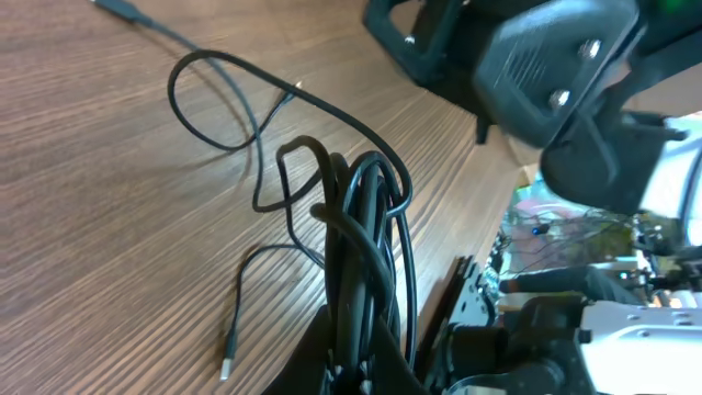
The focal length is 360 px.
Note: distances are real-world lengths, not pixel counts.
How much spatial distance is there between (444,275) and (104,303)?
381 millimetres

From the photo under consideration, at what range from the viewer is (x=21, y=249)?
191 millimetres

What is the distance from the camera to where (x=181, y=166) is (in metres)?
0.26

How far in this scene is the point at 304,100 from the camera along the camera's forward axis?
14.34 inches

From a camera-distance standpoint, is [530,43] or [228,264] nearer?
[530,43]

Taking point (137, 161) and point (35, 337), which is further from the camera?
point (137, 161)

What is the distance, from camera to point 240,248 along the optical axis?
0.919ft

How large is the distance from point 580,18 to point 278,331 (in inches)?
10.77

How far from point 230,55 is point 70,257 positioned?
0.674ft

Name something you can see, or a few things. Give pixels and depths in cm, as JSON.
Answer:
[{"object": "coil", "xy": [368, 214], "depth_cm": 9.0}]

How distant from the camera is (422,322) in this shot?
0.42m

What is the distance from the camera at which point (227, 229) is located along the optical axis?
0.907ft

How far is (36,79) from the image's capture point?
214 mm

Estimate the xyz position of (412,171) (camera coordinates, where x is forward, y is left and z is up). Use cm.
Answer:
(48.1, -8.2, 3.6)

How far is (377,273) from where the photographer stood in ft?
0.27

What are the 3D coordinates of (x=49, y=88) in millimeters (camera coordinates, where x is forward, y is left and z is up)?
(217, 186, 68)

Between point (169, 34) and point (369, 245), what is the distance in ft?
0.94

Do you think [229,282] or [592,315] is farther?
[592,315]
